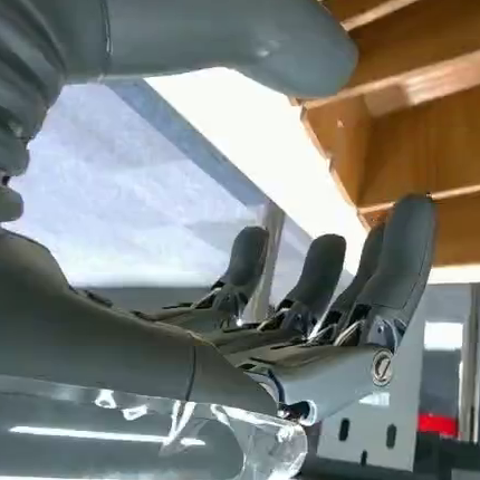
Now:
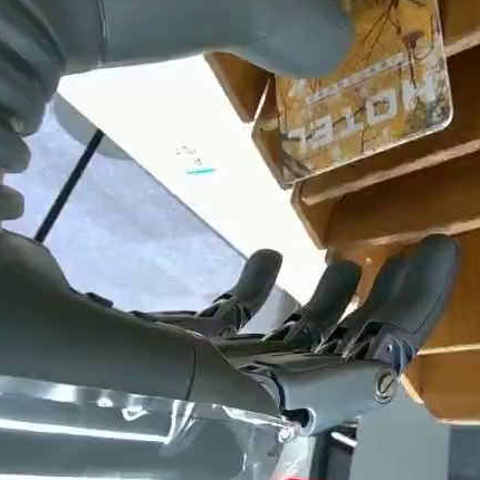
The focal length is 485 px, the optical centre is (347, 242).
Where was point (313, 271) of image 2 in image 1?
[290, 170]
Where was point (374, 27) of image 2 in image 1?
out of view
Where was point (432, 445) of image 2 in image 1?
[407, 356]
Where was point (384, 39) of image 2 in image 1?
out of view
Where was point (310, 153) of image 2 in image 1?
out of view
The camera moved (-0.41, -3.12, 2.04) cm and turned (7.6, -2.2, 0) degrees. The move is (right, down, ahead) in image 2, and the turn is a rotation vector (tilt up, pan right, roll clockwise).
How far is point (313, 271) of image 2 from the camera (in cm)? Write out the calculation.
Match in image 1: (290, 170)
Lens distortion: small
Corrected for the turn = (290, 170) rotated by (-7.6, 2.2, 0) degrees = (309, 235)
Disparity in y = 235 - 271 = -36 px
Pixels from centre = 235 - 242 = -7 px
Depth = (focal length · move down - pixels from centre · move ahead) / disparity = (485 · (-3.12) - (-7) · 2.04) / (-36) = (-1513.2 - (-14.28)) / (-36) = -1498.92 / (-36) = 41.6 cm
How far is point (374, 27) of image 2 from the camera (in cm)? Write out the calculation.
Match in image 1: out of view, so can't triangulate
Depth by eye ≈ 13.2 cm
